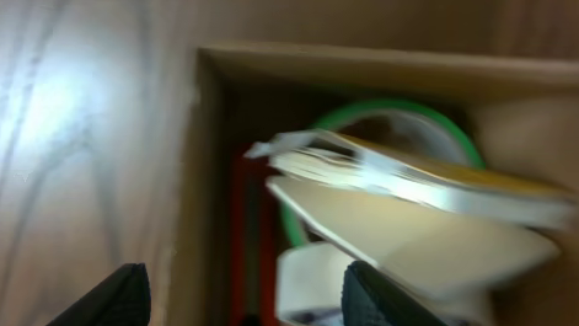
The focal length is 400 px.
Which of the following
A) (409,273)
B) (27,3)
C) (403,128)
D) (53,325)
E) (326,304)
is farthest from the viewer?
(27,3)

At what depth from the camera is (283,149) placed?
0.146 m

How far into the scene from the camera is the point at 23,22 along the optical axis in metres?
0.213

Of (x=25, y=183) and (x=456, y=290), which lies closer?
(x=456, y=290)

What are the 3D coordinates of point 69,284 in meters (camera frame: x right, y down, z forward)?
(-0.130, 0.072, 0.225)

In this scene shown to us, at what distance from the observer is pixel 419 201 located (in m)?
0.128

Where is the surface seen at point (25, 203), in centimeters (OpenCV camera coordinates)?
(-15.6, 2.4, 22.0)

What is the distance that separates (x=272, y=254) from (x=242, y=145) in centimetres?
6.4

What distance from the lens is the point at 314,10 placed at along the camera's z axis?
0.224 metres

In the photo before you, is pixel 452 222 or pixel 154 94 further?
pixel 154 94

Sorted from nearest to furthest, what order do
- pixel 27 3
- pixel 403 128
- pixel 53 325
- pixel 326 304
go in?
pixel 53 325 < pixel 326 304 < pixel 403 128 < pixel 27 3

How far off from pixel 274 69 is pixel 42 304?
0.199m

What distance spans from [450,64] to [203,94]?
0.267 ft

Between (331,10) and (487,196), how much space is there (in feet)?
0.456

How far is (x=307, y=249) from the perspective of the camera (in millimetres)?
165

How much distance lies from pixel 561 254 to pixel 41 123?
25.6cm

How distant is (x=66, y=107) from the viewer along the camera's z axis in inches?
8.59

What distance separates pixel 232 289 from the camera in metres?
0.225

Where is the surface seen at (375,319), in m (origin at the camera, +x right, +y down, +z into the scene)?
(0.017, 0.031, 0.082)

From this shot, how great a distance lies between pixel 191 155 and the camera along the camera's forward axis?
0.134 m

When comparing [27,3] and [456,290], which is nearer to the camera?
[456,290]

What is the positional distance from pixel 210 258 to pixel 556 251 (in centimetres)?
14.1

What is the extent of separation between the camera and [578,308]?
0.487 ft
